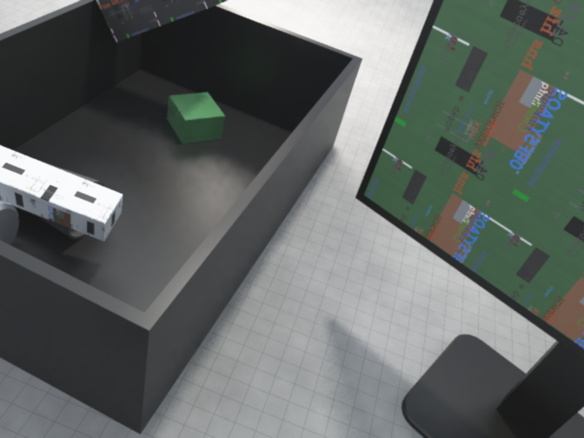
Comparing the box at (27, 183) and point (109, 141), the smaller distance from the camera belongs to the box at (27, 183).
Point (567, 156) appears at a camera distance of 462 millimetres.
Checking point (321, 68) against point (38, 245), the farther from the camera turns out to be point (321, 68).
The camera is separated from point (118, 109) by 910 millimetres.
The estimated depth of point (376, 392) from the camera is 625 millimetres.
